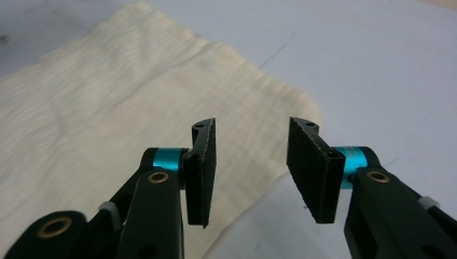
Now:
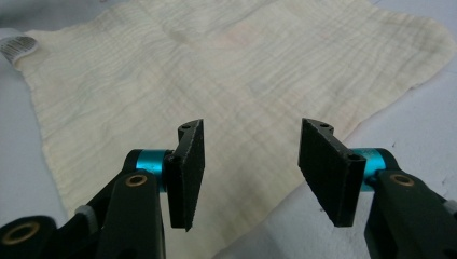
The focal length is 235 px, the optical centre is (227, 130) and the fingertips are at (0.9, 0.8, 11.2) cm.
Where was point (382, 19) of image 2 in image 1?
[263, 89]
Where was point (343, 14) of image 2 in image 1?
[229, 82]
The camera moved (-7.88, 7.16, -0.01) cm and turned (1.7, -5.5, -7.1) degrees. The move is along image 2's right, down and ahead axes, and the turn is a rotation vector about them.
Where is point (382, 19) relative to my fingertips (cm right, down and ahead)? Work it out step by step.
Same point in image 1: (263, 89)
Lens distortion: small
Corrected for the turn = (263, 89) rotated by (-1.7, 5.5, 7.1) degrees = (291, 102)
Shift in x = 291 - 382 = -91 px
Pixels from centre = 291 - 227 = 64 px
Depth = (focal length · move right - pixels from centre · move ahead) / shift = (235 · (-7.88) - 64 · (-0.01)) / (-91) = (-1851.8 - (-0.64)) / (-91) = -1851.16 / (-91) = 20.3 cm
Right of the camera = (x - centre x) · depth / focal length = (382 - 227) · 20.3 / 235 = 13.4 cm
Down from the camera = (y - centre y) · depth / focal length = (19 - 130) · 20.3 / 235 = -9.6 cm
From the fingertips = (right, down, depth) - fingertips = (13.4, -9.6, 20.3) - (0.9, 0.8, 11.2) = (12.5, -10.4, 9.1) cm
Between the fingers? no
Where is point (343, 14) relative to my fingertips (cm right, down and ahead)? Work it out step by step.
Same point in image 1: (229, 82)
Lens distortion: small
Corrected for the turn = (229, 82) rotated by (-1.7, 5.5, 7.1) degrees = (257, 91)
Shift in x = 257 - 343 = -86 px
Pixels from centre = 257 - 227 = 30 px
Depth = (focal length · move right - pixels from centre · move ahead) / shift = (235 · (-7.88) - 30 · (-0.01)) / (-86) = (-1851.8 - (-0.3)) / (-86) = -1851.5 / (-86) = 21.5 cm
Right of the camera = (x - centre x) · depth / focal length = (343 - 227) · 21.5 / 235 = 10.6 cm
Down from the camera = (y - centre y) · depth / focal length = (14 - 130) · 21.5 / 235 = -10.6 cm
From the fingertips = (right, down, depth) - fingertips = (10.6, -10.6, 21.5) - (0.9, 0.8, 11.2) = (9.7, -11.4, 10.3) cm
Between the fingers? no
